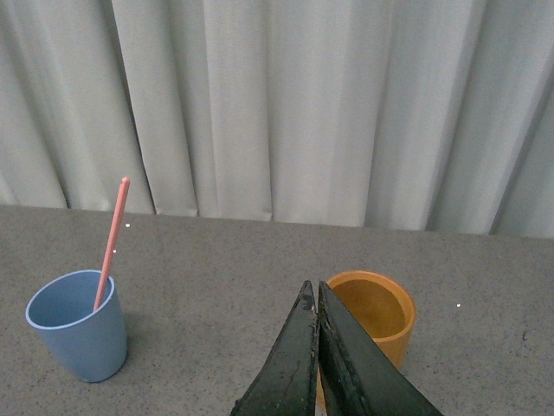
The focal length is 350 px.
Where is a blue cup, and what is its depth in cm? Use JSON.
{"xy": [87, 340], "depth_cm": 33.2}
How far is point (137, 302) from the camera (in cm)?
47.1
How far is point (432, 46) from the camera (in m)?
0.484
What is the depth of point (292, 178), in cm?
61.4
